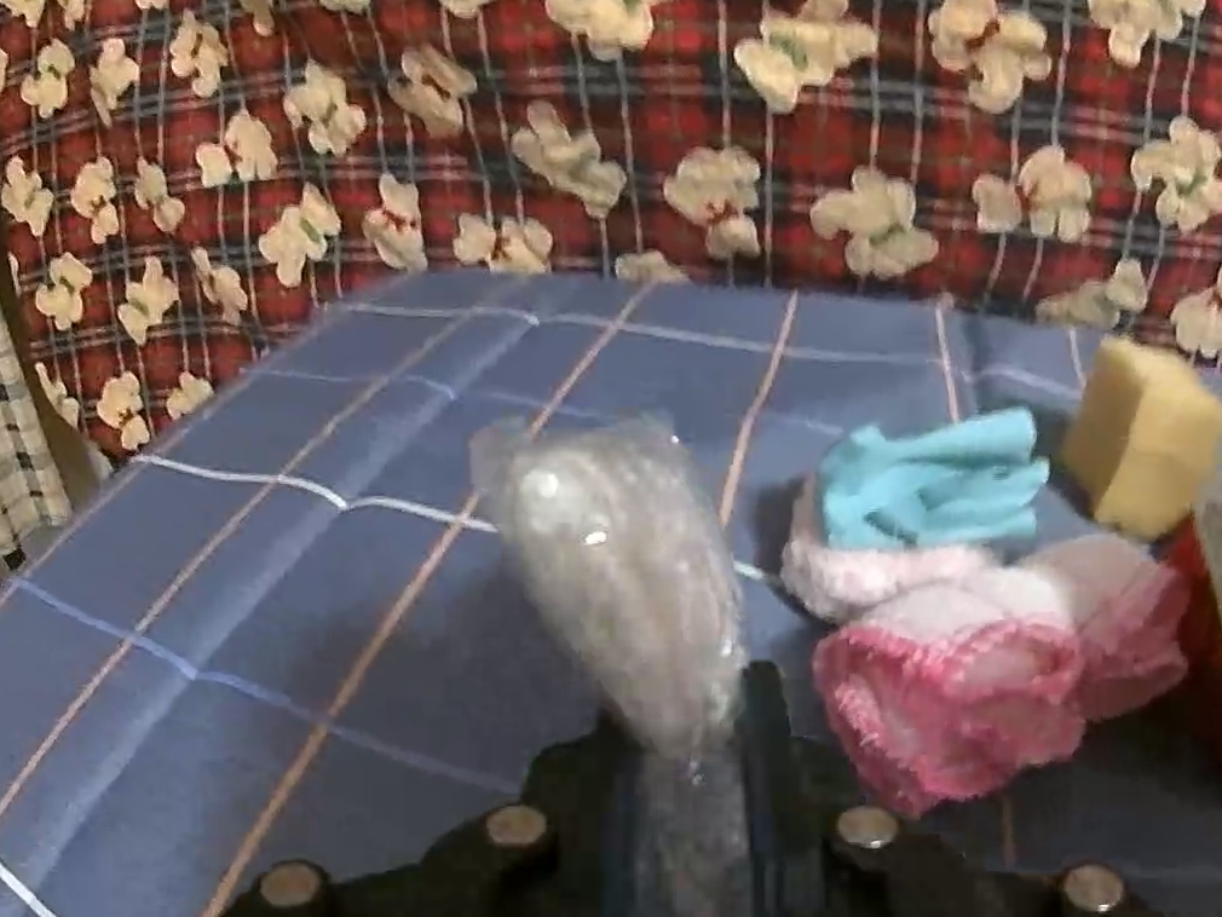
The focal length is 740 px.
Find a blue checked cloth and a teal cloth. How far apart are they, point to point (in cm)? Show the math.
Blue checked cloth: at (280, 645), depth ≈ 19.6 cm
Teal cloth: at (966, 482), depth ≈ 20.7 cm
Gap in the image plane ≈ 21.1 cm
Depth gap = 20.7 − 19.6 = 1.1 cm
Distance = √(gap in the image plane² + depth gap²) = √(21.1² + 1.1²) = 21.1 cm
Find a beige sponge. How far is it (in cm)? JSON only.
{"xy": [1147, 432], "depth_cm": 23.2}
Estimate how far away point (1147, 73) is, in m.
0.31
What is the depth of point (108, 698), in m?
0.17
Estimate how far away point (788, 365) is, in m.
0.36
